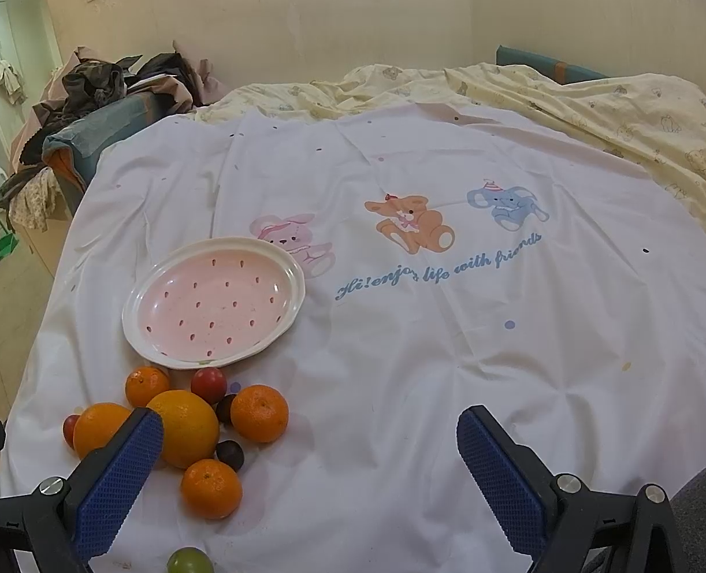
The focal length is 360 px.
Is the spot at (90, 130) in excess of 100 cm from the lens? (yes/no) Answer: No.
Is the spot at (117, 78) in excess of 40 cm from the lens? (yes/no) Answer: Yes.
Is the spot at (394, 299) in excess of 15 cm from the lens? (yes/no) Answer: Yes.
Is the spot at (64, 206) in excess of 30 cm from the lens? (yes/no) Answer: Yes.
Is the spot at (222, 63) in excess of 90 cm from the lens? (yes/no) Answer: Yes.
